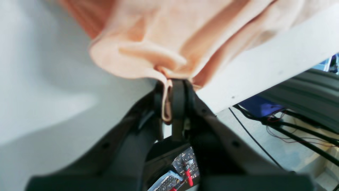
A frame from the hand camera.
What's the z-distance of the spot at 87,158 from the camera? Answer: 5.5 cm
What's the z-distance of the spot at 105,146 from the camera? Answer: 6.1 cm
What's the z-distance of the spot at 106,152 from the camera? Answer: 5.8 cm
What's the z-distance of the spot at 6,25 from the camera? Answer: 9.1 cm
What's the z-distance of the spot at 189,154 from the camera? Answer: 45.7 cm
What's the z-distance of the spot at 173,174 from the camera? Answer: 45.7 cm
